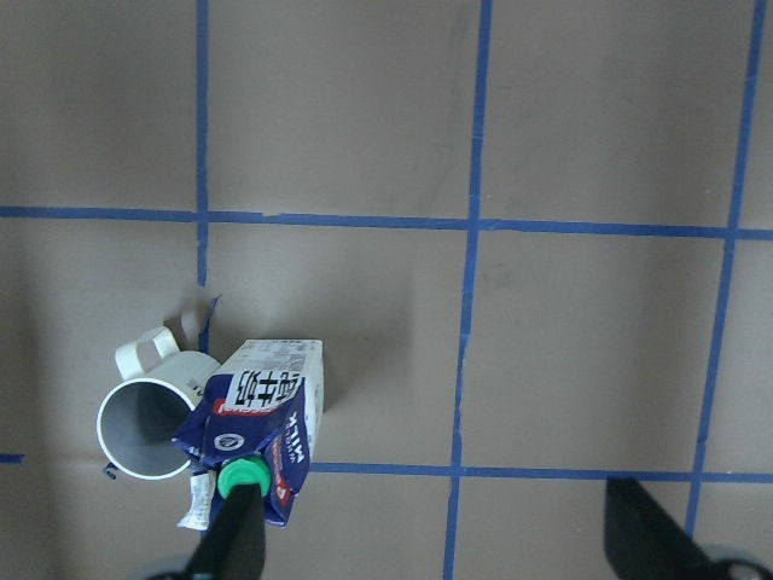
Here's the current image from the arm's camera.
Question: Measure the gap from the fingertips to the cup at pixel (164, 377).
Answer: 0.340 metres

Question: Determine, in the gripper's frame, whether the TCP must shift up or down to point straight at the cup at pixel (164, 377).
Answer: down

